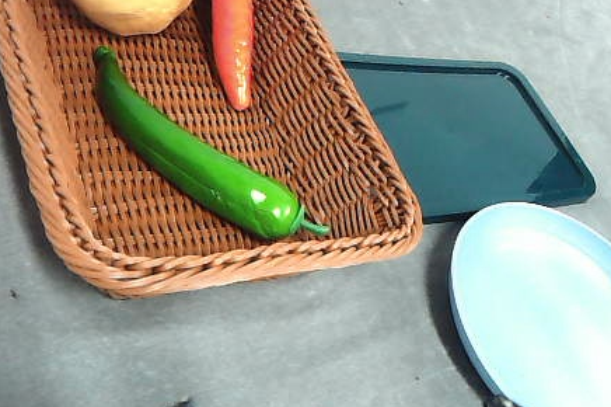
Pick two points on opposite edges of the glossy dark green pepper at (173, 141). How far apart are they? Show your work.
Actual size ≈ 14.0 cm
Opposite edges: (97, 82), (293, 235)
Size in pixels = √((293 − 97)² + (235 − 82)²) = 249 px
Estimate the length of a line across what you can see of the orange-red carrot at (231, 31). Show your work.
Actual size ≈ 2.7 cm
Opposite edges: (212, 31), (254, 31)
Size in pixels = 254 − 212 = 42 px
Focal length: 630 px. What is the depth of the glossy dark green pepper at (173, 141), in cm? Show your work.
Distance = focal length × actual size ÷ size in pixels = 630 × 14.0 ÷ 249 = 35.4 cm
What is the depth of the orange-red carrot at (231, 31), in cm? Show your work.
Distance = focal length × actual size ÷ size in pixels = 630 × 2.7 ÷ 42 = 40.5 cm
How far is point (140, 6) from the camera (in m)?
0.369
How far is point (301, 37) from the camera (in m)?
0.411
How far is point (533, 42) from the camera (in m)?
0.683
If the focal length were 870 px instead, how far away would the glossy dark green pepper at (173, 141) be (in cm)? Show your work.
Distance = focal length × actual size ÷ size in pixels = 870 × 14.0 ÷ 249 = 48.9 cm
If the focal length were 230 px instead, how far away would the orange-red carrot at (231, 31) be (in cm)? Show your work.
Distance = focal length × actual size ÷ size in pixels = 230 × 2.7 ÷ 42 = 14.8 cm
